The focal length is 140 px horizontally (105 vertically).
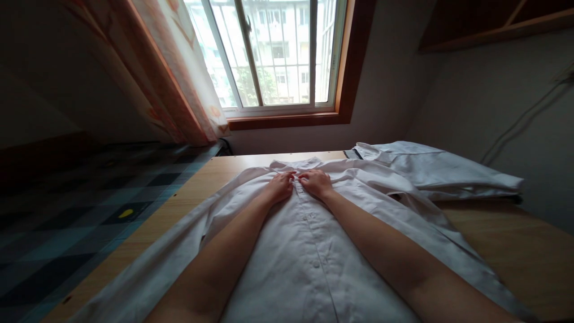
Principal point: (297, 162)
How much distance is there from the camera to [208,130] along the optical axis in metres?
0.907

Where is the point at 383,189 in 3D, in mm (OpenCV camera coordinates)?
(231, 96, 384)

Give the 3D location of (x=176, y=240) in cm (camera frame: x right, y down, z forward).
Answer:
(-23.2, 20.1, 27.5)

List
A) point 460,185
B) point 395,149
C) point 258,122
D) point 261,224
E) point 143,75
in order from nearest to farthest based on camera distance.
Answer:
point 261,224 < point 460,185 < point 395,149 < point 143,75 < point 258,122

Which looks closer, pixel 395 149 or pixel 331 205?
pixel 331 205

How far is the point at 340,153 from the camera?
2.120 feet

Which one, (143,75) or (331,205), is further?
(143,75)

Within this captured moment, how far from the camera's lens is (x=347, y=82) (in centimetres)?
92.7

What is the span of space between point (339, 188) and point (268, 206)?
8.60 inches

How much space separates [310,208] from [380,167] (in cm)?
27.7

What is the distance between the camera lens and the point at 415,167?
0.466 meters

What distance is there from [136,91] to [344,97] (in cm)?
121.1

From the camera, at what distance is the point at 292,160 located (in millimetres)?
611

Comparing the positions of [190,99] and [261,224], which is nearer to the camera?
[261,224]

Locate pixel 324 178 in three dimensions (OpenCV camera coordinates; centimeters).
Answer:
(7.7, 6.2, 40.4)

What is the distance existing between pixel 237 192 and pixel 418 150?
2.263ft

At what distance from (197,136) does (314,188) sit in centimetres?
89.2

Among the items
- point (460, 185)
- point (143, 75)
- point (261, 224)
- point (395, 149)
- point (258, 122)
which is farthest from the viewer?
point (258, 122)

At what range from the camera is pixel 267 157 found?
2.152 ft

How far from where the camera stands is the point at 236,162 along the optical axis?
61.5 centimetres

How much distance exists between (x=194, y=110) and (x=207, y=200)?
31.14 inches

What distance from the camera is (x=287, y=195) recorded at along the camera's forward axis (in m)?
0.386

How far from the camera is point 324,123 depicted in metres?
1.154
